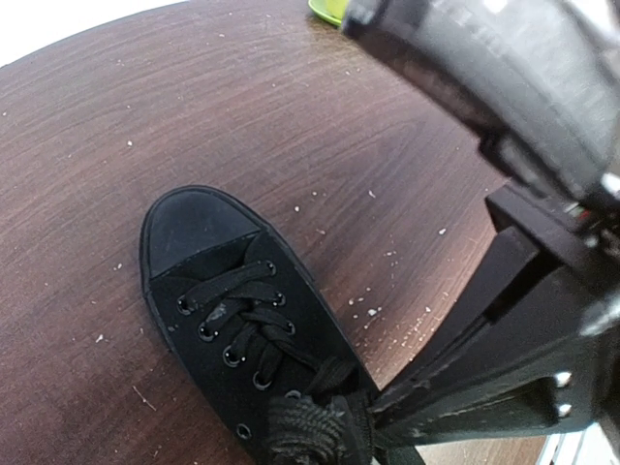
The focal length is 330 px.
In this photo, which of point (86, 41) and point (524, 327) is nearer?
point (524, 327)

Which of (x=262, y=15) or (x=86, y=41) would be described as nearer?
(x=86, y=41)

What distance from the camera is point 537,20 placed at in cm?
3.0

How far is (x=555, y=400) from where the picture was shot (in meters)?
0.070

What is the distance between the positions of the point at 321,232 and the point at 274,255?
6.7 centimetres

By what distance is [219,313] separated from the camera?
13.7cm

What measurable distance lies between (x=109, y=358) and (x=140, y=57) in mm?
326

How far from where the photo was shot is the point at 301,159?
266mm

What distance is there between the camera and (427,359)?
0.088 m

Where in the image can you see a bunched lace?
(301, 430)

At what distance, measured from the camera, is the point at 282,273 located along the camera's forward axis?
168 mm

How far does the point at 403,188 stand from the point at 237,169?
14.3 cm

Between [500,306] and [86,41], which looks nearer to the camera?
[500,306]

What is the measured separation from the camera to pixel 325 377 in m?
0.123

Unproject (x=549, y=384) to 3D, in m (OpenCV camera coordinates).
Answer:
(0.065, 0.040, 0.070)

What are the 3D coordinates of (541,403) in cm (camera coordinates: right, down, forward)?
(7.2, 5.2, 8.0)

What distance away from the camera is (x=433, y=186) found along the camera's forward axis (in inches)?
11.54

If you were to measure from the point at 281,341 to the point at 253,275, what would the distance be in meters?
0.036
